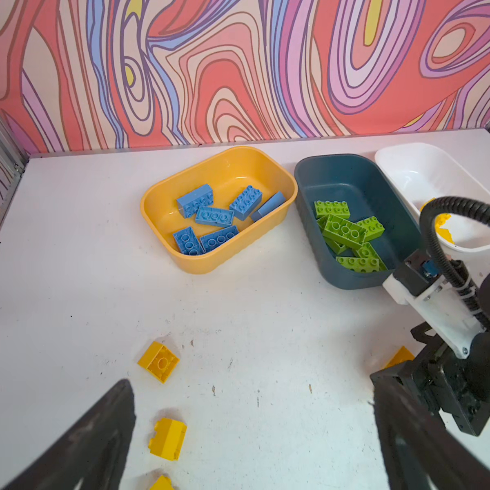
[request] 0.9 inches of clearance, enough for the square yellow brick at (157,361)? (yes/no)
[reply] no
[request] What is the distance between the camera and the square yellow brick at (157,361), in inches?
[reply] Estimated at 13.2 inches.
